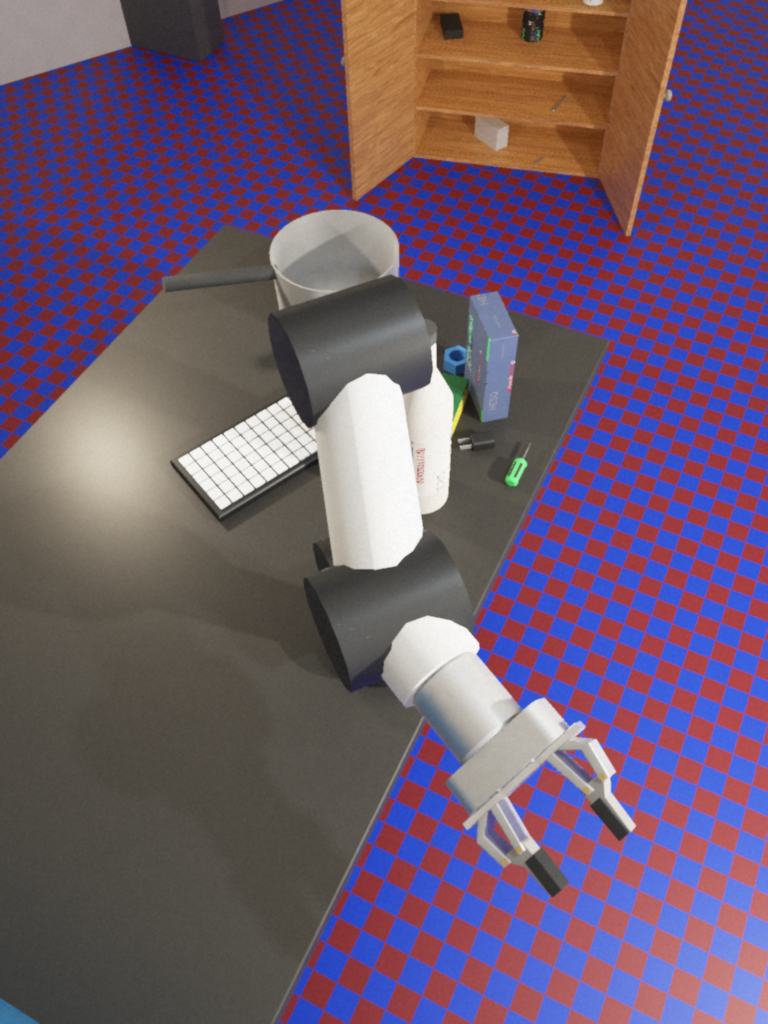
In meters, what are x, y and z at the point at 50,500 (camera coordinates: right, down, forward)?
(-0.465, -0.016, 1.228)

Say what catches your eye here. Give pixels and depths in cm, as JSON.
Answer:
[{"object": "box", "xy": [490, 355], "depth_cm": 118.6}, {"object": "pot", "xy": [313, 258], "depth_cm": 147.4}]

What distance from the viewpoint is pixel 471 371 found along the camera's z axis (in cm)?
129.4

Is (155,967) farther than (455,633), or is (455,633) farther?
(155,967)

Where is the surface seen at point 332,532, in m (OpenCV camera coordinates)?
(-0.041, 0.016, 0.708)

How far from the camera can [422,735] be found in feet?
5.384

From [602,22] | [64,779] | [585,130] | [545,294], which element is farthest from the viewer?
[585,130]

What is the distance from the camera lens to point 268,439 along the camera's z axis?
1.262 metres

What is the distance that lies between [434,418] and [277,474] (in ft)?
0.923

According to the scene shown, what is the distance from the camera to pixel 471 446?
4.120ft

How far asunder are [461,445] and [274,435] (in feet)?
0.887

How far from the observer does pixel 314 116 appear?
9.499ft

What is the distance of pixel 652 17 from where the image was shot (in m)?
2.142

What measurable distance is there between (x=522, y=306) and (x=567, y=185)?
22.26 inches

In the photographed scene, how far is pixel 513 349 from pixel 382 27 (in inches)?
61.43

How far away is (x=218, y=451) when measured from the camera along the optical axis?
49.27 inches

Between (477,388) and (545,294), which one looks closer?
(477,388)

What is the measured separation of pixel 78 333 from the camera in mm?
2307
